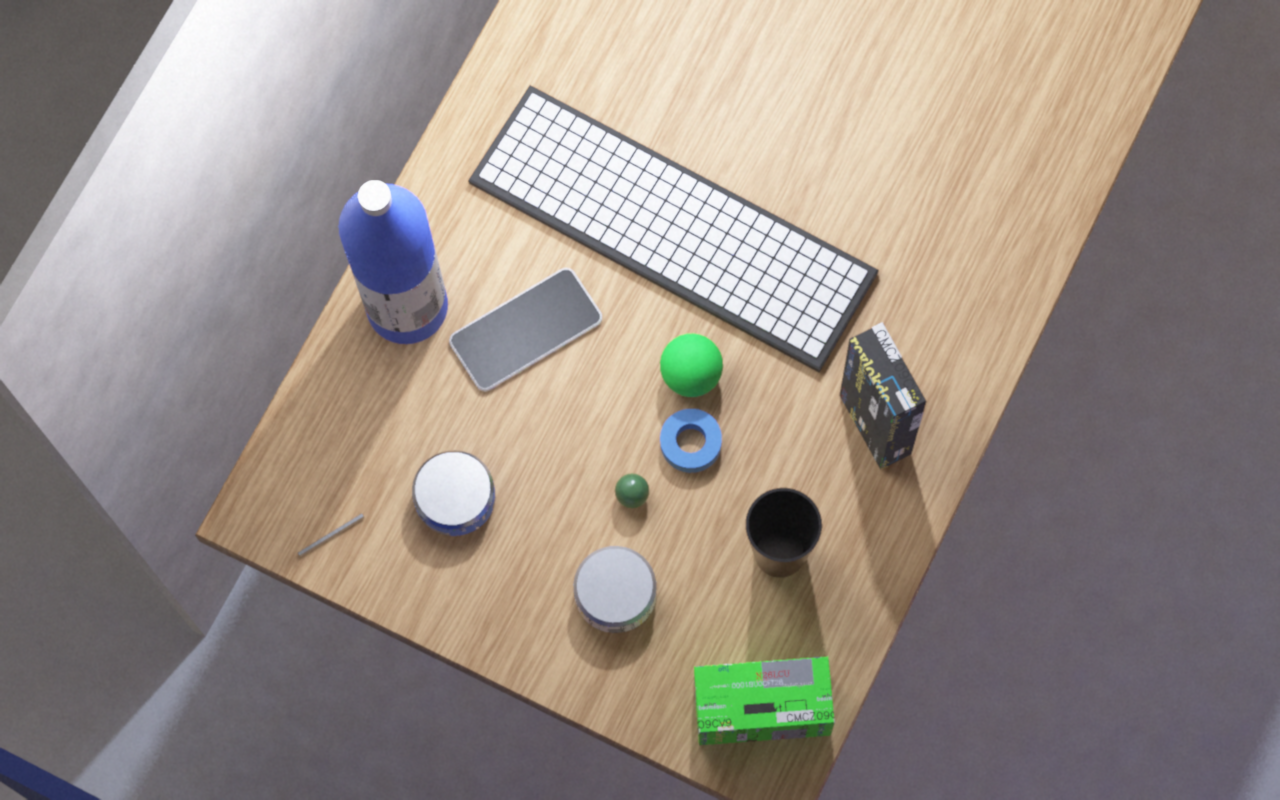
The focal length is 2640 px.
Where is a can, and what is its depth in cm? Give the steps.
Location: (615, 589)
Endpoints: (615, 546), (615, 632)
Span in the image = 632 - 546 = 86 px
True span ≈ 8.8 cm
Distance from the camera = focal length * true span / span in the image = 2640 * 8.8 / 86 = 270.1 cm
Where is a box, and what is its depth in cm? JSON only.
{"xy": [881, 396], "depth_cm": 258.7}
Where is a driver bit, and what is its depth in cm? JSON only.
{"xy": [331, 535], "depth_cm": 273.9}
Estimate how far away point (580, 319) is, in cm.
280.3
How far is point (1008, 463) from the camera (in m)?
3.460
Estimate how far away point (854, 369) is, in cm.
264.9
